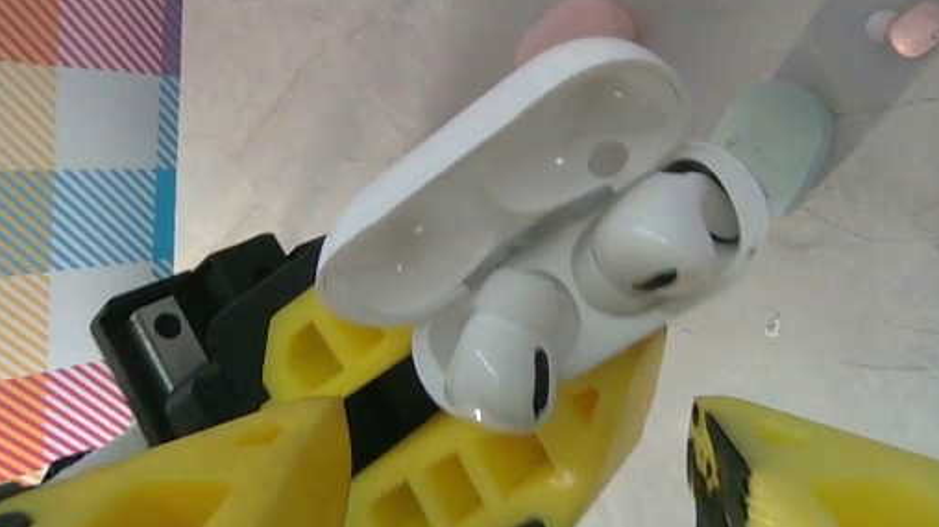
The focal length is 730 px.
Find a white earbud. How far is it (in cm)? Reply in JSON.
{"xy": [499, 378], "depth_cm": 10.1}
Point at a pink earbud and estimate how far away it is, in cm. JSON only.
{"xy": [917, 28], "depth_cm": 25.9}
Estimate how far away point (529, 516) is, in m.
0.12
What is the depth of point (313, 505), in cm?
7.9
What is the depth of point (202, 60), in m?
0.59
